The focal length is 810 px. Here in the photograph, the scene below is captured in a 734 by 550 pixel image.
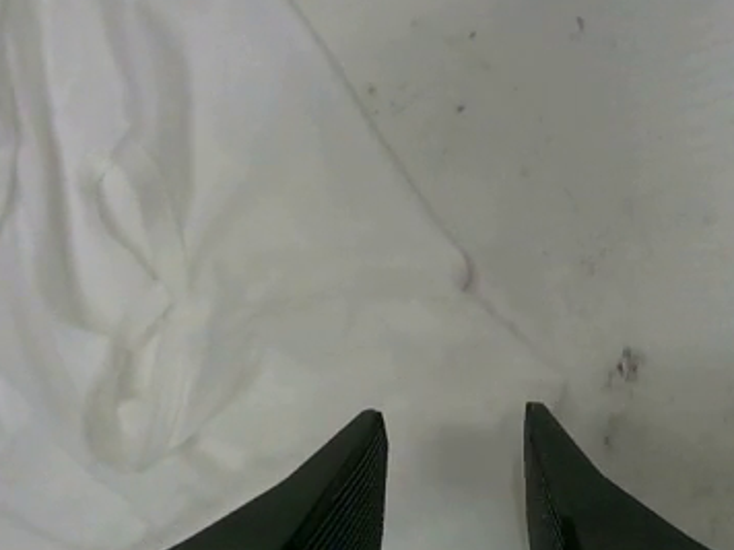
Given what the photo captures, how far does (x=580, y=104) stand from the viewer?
0.609 ft

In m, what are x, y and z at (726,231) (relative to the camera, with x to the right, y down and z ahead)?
(0.077, -0.010, 0.167)

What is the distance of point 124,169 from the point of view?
0.272m

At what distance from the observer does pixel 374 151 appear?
21.8cm

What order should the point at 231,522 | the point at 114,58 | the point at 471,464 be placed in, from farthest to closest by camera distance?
the point at 114,58 > the point at 471,464 > the point at 231,522

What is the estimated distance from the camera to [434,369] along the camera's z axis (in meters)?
0.210

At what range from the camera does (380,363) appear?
0.219 m

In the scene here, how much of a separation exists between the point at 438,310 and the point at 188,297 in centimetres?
8.8

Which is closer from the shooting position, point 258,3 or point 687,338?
point 687,338

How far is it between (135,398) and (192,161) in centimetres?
8.0

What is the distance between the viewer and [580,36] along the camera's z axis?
185 mm

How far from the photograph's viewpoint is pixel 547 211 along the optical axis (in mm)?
191

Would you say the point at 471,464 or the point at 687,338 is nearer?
the point at 687,338

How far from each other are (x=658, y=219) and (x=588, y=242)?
1.7 cm

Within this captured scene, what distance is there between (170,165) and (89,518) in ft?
0.413

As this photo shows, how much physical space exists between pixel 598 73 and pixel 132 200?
0.155 metres

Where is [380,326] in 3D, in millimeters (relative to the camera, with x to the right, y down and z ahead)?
(4, 14, 219)

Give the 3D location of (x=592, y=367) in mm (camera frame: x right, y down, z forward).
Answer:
(53, 22, 185)

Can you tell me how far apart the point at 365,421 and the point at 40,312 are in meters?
0.195

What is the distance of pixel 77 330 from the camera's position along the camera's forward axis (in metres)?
0.288

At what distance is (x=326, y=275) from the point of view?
0.228m

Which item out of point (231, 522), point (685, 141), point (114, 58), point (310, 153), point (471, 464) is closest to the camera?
point (231, 522)

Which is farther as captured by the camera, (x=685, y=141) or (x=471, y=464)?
(x=471, y=464)
